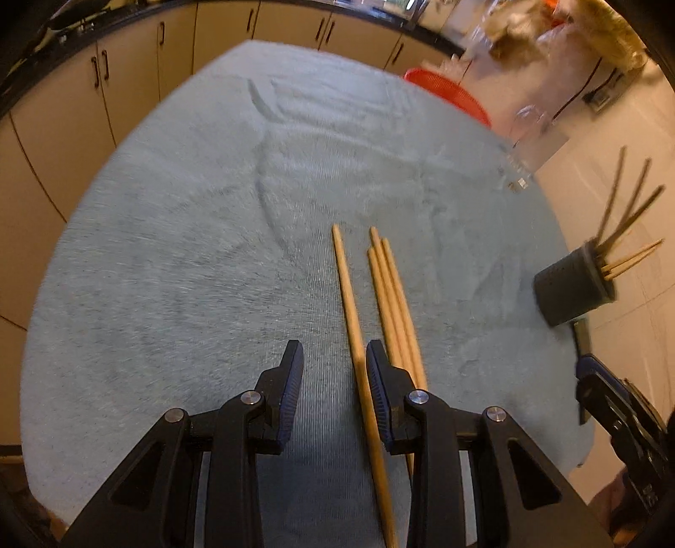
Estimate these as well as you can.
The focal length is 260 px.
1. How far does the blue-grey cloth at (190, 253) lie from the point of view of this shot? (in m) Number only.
0.142
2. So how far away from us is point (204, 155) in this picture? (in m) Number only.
0.176
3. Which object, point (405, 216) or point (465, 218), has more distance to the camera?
point (465, 218)
